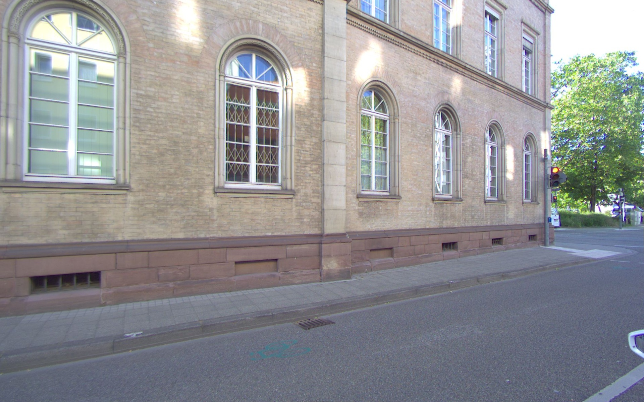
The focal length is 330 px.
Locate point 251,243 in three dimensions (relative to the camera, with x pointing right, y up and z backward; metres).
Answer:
(-1.36, -0.73, -6.18)

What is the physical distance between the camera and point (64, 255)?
15.9ft

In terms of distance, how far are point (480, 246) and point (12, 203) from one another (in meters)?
11.7

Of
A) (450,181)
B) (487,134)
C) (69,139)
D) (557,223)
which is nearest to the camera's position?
(69,139)

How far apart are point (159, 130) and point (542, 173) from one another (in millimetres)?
14796

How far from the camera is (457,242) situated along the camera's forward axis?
10412mm

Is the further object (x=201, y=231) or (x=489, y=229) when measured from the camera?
(x=489, y=229)

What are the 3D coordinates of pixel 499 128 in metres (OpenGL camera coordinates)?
(6.54, 2.69, -12.32)

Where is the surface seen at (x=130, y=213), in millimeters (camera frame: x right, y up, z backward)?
(-3142, -161, -5346)

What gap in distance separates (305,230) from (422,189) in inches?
166

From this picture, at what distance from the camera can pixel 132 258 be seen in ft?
17.3

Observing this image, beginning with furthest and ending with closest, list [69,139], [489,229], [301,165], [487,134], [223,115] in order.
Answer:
[487,134], [489,229], [301,165], [223,115], [69,139]

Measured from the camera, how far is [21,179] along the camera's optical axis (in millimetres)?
4771

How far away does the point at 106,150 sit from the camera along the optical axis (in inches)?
226

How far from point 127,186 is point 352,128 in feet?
15.7

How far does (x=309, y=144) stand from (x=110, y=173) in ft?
11.7

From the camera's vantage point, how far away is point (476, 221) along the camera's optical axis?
11233 mm

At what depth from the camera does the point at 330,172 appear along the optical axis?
23.0 feet

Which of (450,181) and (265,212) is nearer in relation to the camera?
(265,212)

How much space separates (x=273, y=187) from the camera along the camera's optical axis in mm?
6610

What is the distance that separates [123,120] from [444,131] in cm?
889

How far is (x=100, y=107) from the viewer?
226 inches

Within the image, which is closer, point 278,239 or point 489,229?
point 278,239
